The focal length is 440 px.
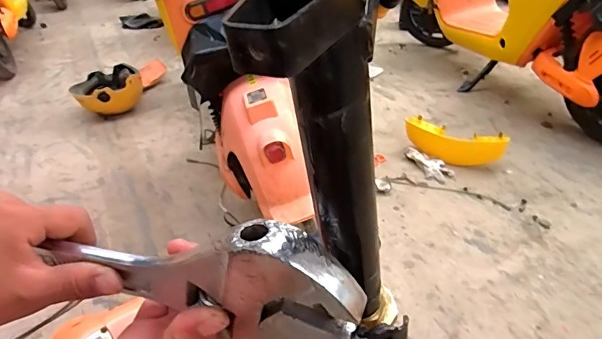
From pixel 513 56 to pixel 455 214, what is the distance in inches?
35.99

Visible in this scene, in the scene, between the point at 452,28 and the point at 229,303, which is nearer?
the point at 229,303

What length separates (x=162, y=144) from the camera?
1508 mm

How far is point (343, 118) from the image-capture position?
0.530ft

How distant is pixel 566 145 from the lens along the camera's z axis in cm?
154.6

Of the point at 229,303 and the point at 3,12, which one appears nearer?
the point at 229,303

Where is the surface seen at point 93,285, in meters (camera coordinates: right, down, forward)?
(-0.127, 0.071, 0.268)

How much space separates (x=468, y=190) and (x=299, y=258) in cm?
120.9

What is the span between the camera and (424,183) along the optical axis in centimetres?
133.9

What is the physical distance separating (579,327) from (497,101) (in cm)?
119.4

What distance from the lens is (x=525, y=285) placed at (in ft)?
3.244

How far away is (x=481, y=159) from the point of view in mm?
1403

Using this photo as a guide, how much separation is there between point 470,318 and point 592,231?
49.4cm

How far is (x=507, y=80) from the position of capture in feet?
6.814

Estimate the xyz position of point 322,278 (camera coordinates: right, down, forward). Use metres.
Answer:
(0.010, 0.050, 0.202)

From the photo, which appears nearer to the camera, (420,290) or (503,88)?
(420,290)

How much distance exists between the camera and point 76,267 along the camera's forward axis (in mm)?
271

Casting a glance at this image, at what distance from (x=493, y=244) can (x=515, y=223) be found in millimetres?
116

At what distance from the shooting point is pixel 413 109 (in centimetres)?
183.6

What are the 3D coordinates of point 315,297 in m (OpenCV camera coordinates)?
(0.007, 0.060, 0.204)

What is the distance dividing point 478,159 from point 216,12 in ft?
3.071

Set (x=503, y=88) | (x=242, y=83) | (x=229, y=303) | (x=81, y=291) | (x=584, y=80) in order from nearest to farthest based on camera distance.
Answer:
(x=229, y=303) → (x=81, y=291) → (x=242, y=83) → (x=584, y=80) → (x=503, y=88)

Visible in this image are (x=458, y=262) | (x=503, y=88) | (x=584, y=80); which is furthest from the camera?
(x=503, y=88)
